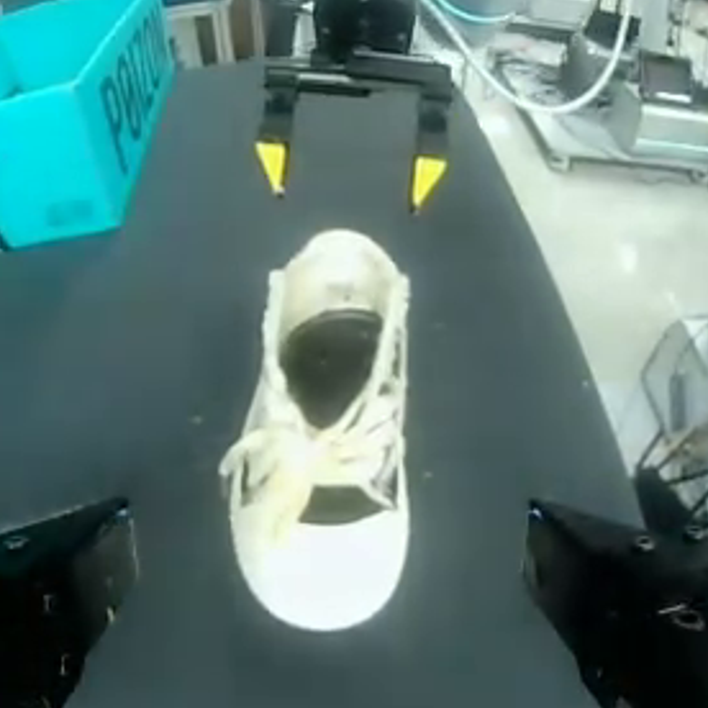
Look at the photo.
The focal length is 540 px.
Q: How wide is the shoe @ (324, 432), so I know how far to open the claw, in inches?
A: 3.2 inches
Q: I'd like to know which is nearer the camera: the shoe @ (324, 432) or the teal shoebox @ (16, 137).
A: the shoe
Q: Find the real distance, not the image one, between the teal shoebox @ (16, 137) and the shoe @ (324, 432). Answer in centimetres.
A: 36.3 centimetres
